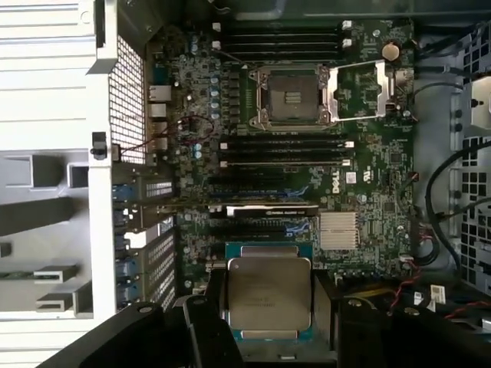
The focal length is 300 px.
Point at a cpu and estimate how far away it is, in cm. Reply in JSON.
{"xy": [268, 294], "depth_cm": 15.6}
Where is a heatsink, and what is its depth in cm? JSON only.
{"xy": [337, 231], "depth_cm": 35.9}
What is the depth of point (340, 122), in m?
0.36
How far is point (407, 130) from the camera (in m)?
0.36
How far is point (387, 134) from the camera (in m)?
0.36
